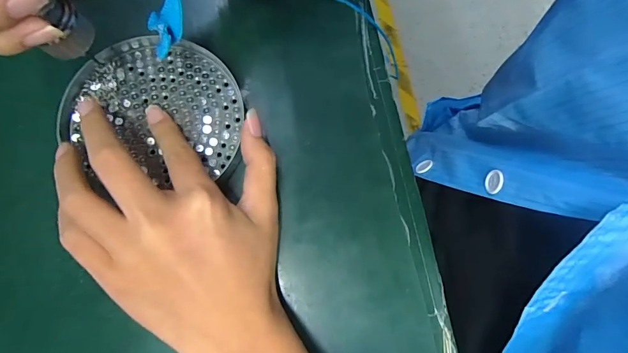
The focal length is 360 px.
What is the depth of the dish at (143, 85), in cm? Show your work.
Endpoints: (56, 119), (244, 119)
Actual size ≈ 12.4 cm
Apparent size = 244 - 56 = 188 px
Distance = focal length × actual size / apparent size = 360 × 12.4 / 188 = 23.7 cm
